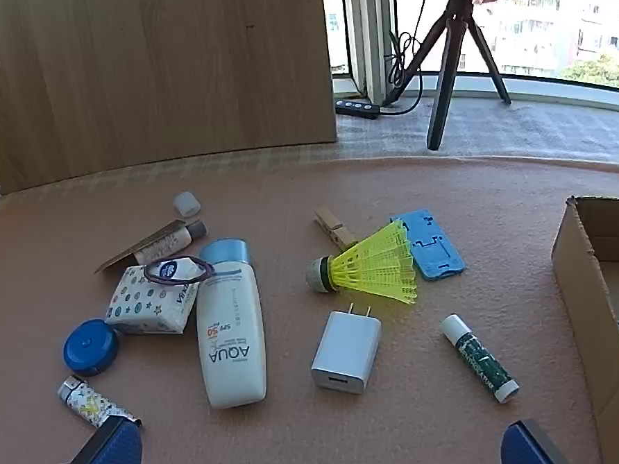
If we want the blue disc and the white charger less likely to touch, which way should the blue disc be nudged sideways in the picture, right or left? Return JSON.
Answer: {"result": "left"}
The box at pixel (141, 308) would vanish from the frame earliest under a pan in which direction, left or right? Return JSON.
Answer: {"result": "right"}
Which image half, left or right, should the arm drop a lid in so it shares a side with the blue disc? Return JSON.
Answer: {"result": "left"}
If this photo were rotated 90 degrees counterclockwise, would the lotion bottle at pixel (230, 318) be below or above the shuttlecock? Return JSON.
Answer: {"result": "below"}
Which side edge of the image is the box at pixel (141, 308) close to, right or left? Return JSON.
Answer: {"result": "left"}
